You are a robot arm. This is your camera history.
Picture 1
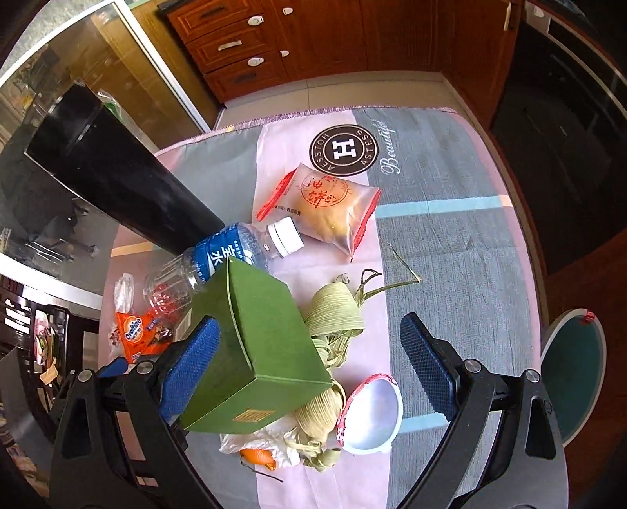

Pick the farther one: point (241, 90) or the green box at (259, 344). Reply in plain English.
Point (241, 90) is further.
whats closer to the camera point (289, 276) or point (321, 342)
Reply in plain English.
Should be point (321, 342).
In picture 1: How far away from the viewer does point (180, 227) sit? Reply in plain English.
I'd say 0.197 meters.
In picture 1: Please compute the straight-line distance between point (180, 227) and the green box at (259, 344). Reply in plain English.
roughly 0.144 meters
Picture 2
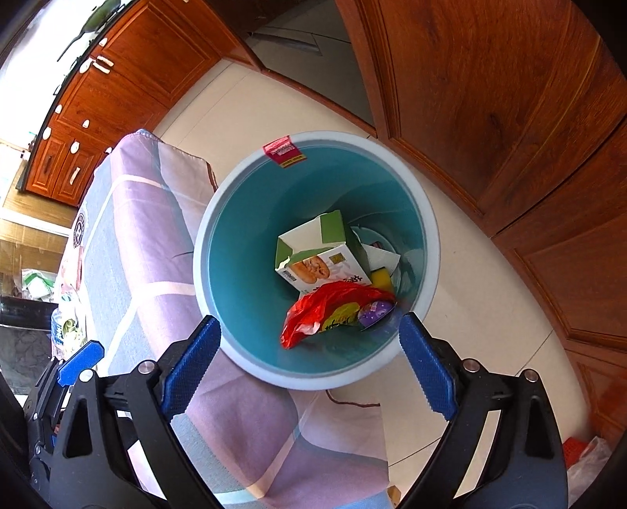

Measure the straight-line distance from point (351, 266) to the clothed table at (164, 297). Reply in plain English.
Roughly 0.214 meters in a straight line.
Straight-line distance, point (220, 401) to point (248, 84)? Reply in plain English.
My estimate is 1.210 meters.
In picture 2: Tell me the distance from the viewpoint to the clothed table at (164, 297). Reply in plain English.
Roughly 0.207 meters from the viewpoint.
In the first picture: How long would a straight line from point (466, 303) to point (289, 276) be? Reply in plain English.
That's roughly 0.172 meters.
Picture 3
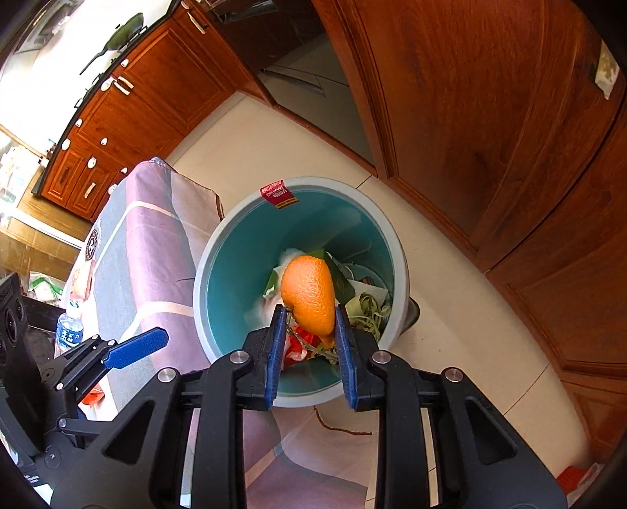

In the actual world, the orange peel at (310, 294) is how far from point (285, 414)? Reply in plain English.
Estimated: 0.250 meters.
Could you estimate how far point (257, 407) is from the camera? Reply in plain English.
0.062 meters or so.
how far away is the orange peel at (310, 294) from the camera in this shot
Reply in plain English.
It's roughly 0.113 meters from the lens.
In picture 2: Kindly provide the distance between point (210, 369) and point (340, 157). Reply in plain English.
Somewhere around 0.239 meters.
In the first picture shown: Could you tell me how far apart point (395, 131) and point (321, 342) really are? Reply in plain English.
Around 0.261 meters, point to point.
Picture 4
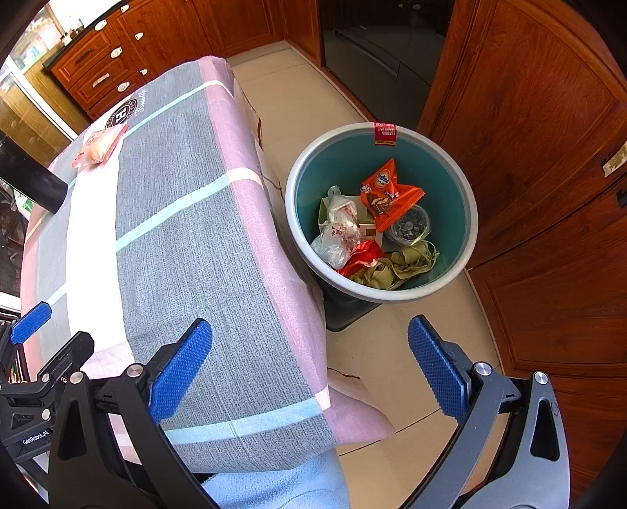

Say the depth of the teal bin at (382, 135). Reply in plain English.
0.296 meters from the camera.
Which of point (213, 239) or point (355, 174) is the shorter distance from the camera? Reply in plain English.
Point (213, 239) is the nearer one.
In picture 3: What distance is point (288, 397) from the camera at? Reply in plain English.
That's 0.184 meters.
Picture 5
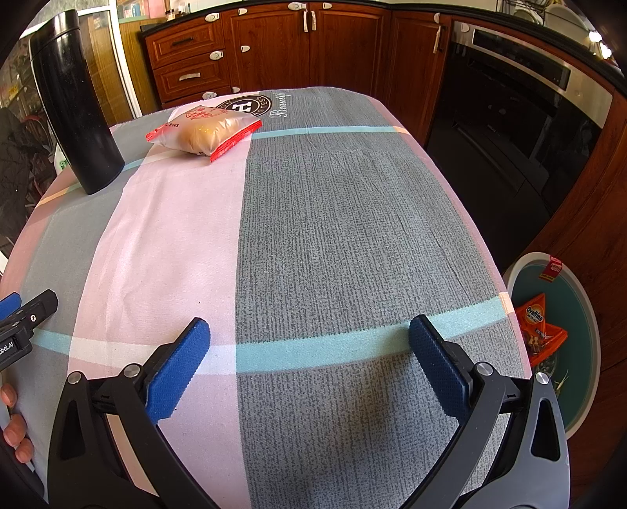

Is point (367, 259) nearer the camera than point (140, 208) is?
Yep
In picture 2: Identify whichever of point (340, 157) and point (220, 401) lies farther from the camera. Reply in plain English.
Point (340, 157) is more distant.
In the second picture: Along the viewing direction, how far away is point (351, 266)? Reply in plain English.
I'd say 0.289 meters.
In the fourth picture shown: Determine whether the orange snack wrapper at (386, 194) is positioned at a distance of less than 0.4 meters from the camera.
Yep
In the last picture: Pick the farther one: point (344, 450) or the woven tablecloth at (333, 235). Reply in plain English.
Probably the woven tablecloth at (333, 235).
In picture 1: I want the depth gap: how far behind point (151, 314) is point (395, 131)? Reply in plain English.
It's 0.042 meters farther away.
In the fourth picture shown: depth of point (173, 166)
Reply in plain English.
Roughly 0.228 meters.
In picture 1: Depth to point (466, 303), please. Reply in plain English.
0.186 meters, roughly.
